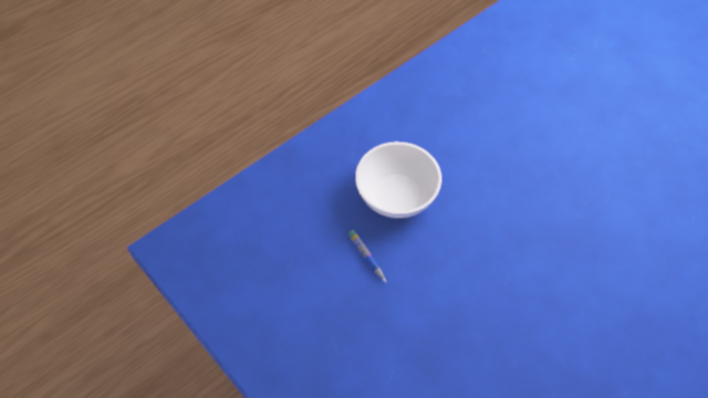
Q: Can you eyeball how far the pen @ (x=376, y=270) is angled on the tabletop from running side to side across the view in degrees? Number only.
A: 59
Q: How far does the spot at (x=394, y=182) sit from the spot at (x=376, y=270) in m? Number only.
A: 0.138
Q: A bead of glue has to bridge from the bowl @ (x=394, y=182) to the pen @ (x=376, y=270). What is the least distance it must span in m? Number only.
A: 0.037
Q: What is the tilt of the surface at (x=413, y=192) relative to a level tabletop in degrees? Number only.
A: 4
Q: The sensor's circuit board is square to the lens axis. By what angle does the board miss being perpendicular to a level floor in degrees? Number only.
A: 58
